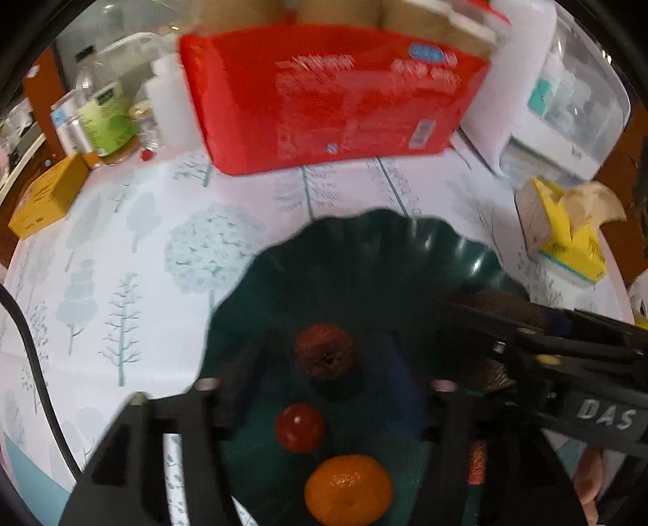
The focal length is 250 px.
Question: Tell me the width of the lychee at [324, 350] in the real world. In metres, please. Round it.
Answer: Roughly 0.03m.

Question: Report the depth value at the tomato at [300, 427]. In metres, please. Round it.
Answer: Looks like 0.11m.

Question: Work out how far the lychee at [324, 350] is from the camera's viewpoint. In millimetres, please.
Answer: Roughly 119mm.

